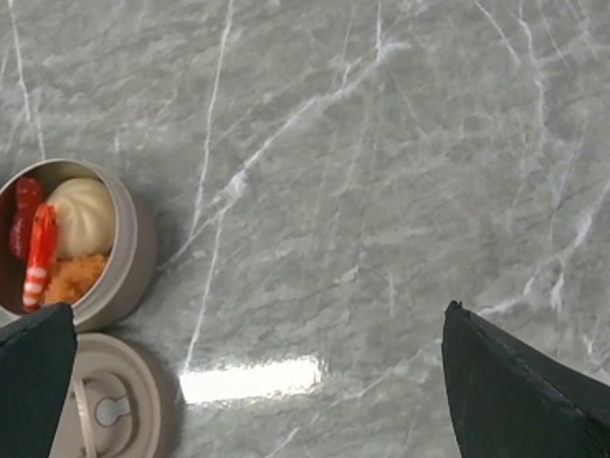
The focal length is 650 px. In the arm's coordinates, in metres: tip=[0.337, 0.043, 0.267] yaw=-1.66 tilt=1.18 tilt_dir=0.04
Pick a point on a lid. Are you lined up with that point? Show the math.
Lid: at (116, 435)
Where the gripper would land, going straight down: (407, 390)
Gap right in the picture ≈ -0.181 m
Gap up in the picture ≈ -0.026 m
Picture right, in the arm's axes = (cos(yaw), sin(yaw)) = (cos(-1.66), sin(-1.66)) = (-0.089, -0.996)
Picture up, in the arm's axes = (-sin(yaw), cos(yaw)) = (0.996, -0.089)
Move = gap right · picture right + gap up · picture up = -0.181 · (-0.089, -0.996) + (-0.026) · (0.996, -0.089) = (-0.010, 0.183) m
Goal = tip + move = (0.337, 0.043) + (-0.010, 0.183) = (0.327, 0.226) m
Distance to move = √((-0.010)² + 0.183²) = 0.183 m
Lined up (within 0.02 m)? 0.183 ≥ 0.02, so no
